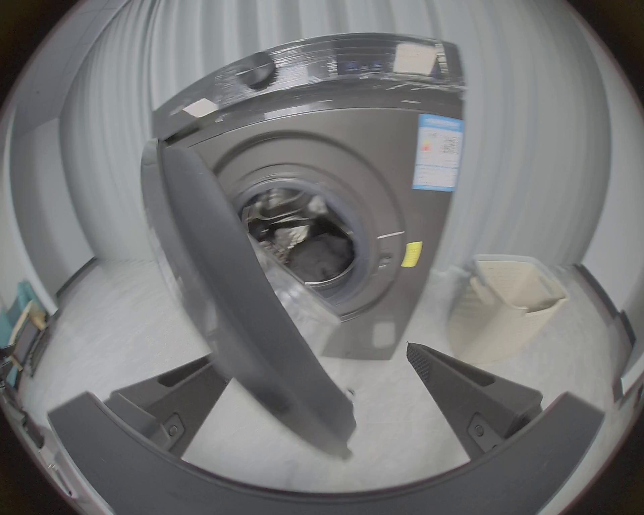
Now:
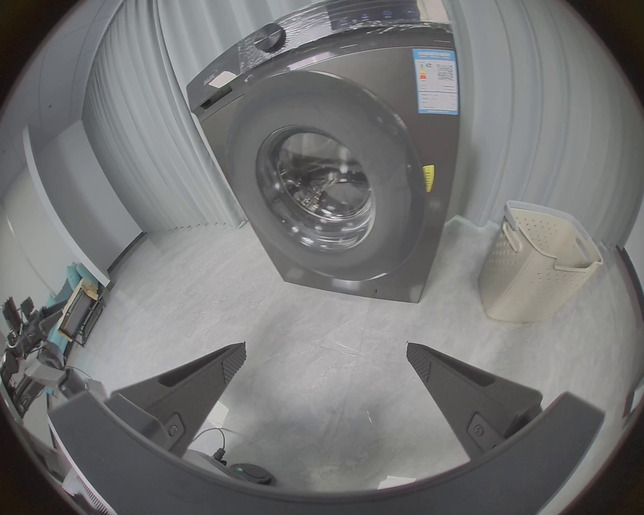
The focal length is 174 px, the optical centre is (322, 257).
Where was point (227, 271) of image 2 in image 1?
[181, 321]
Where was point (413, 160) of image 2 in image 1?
[401, 236]
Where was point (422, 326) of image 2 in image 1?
[397, 382]
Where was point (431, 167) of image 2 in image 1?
[419, 243]
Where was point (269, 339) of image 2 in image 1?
[234, 407]
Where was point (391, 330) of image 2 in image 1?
[367, 390]
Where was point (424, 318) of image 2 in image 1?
[399, 374]
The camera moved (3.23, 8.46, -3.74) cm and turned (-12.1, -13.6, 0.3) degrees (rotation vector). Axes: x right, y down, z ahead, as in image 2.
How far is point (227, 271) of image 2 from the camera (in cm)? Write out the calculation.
Match in image 1: (181, 321)
Lens distortion: too large to triangulate
Estimated depth ≈ 101.5 cm
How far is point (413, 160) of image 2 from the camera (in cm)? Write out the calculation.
Match in image 1: (401, 236)
Lens distortion: too large to triangulate
Estimated depth ≈ 27.7 cm
